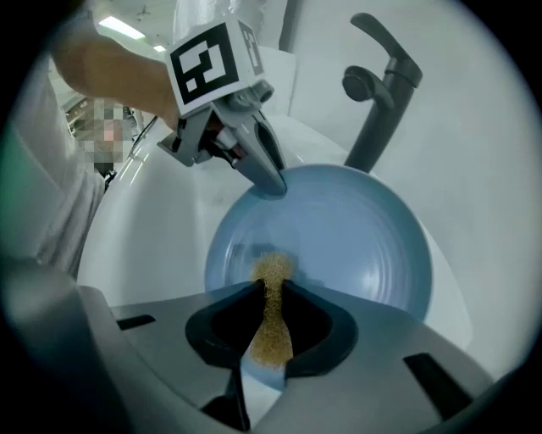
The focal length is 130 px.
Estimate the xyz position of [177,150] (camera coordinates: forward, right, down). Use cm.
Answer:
(12.2, -11.3, -8.0)

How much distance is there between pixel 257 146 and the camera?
120 millimetres

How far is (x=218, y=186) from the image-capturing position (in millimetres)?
261

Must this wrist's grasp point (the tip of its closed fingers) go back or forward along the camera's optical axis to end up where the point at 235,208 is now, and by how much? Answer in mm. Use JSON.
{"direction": "forward", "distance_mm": 72}

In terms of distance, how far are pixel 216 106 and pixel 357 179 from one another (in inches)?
5.81

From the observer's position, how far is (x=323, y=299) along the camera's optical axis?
65 mm

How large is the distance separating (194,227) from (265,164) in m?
0.19

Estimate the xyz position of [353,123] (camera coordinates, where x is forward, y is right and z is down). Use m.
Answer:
(0.216, 0.179, -0.208)

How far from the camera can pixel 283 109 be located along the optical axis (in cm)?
37.6

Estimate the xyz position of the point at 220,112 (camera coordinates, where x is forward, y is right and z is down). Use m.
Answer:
(0.079, -0.040, -0.082)

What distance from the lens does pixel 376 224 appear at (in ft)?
0.37

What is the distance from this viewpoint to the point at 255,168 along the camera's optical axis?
13.2 cm

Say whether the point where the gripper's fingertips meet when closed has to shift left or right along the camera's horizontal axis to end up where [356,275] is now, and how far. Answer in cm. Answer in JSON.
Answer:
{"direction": "right", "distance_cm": 9.7}

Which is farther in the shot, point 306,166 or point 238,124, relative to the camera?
point 306,166

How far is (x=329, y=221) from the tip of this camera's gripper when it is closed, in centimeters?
9.6

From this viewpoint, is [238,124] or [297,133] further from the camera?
[297,133]

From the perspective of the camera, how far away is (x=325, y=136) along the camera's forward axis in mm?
294

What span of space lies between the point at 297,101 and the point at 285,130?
188 millimetres

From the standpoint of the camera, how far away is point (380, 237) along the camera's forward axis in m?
0.11

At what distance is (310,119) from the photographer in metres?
0.32

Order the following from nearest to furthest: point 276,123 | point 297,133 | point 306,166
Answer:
point 306,166, point 297,133, point 276,123

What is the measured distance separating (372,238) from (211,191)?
286 mm

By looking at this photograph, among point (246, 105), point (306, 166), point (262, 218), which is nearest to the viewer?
point (246, 105)

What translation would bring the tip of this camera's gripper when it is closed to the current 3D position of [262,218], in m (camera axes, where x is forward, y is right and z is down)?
(0.069, -0.007, -0.052)

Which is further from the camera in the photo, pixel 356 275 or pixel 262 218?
pixel 262 218

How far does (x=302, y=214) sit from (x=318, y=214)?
1.9 cm

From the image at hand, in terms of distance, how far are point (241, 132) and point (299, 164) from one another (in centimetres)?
12.1
